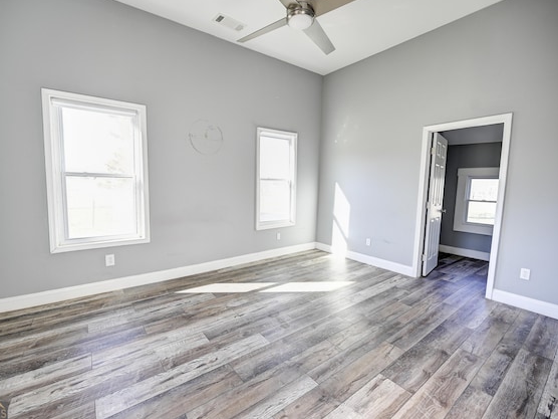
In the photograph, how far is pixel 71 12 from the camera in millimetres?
2565

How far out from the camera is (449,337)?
2442mm

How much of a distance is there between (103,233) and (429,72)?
4.73 m

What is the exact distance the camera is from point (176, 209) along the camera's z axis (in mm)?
3437

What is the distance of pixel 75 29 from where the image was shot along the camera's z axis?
2599mm

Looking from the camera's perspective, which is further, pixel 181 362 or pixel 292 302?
pixel 292 302

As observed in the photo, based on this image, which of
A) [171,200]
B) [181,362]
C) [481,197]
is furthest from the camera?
[481,197]

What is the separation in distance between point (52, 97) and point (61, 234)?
1.43 meters

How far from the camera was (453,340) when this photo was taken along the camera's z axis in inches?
94.5

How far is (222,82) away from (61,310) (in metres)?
3.41

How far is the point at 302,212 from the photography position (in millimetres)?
5054

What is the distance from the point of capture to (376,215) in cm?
435

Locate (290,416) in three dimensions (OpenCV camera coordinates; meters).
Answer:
(0.06, 1.22, 1.53)

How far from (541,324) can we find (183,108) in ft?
15.3

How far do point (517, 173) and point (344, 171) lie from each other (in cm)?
229

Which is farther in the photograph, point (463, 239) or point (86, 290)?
point (463, 239)

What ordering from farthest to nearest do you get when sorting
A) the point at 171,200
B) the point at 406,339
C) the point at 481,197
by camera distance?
1. the point at 481,197
2. the point at 171,200
3. the point at 406,339

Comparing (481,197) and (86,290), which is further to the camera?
(481,197)

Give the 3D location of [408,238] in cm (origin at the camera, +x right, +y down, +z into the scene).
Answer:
(192, 43, 399)

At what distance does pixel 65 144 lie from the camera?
2.67 m

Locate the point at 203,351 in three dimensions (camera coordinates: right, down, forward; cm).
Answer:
(-62, 114, 206)

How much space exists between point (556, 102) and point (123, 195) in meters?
4.83

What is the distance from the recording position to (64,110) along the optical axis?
2.65m
